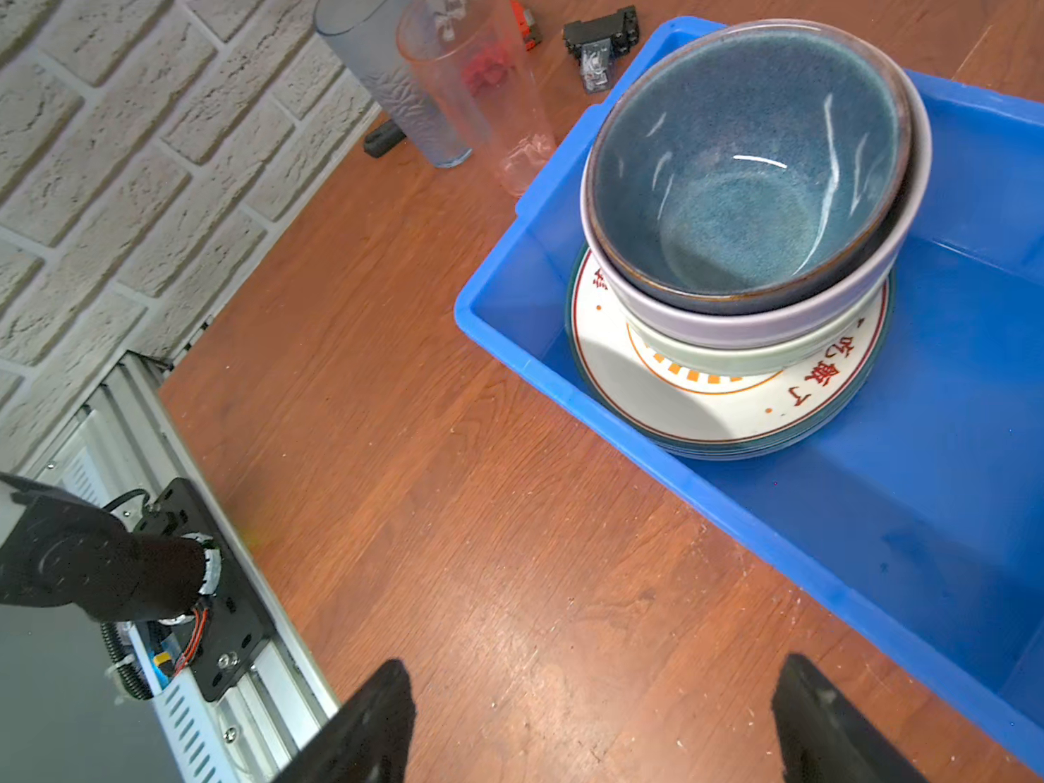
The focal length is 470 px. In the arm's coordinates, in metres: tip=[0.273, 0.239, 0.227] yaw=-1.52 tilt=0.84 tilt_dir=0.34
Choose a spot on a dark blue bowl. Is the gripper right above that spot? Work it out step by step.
Dark blue bowl: pixel (741, 166)
Spot straight below the gripper: (696, 613)
Error right in the picture ≈ 0.051 m
Error up in the picture ≈ 0.224 m
Picture right, in the arm's axes = (cos(yaw), sin(yaw)) = (cos(-1.52), sin(-1.52)) = (0.051, -0.999)
Picture up, in the arm's axes = (-sin(yaw), cos(yaw)) = (0.999, 0.051)
Move = error right · picture right + error up · picture up = 0.051 · (0.051, -0.999) + 0.224 · (0.999, 0.051) = (0.226, -0.040) m
New position = tip + move = (0.273, 0.239) + (0.226, -0.040) = (0.499, 0.199) m
Distance to move = √(0.226² + (-0.040)²) = 0.230 m
Lined up (within 0.02 m)? 0.230 ≥ 0.02, so no
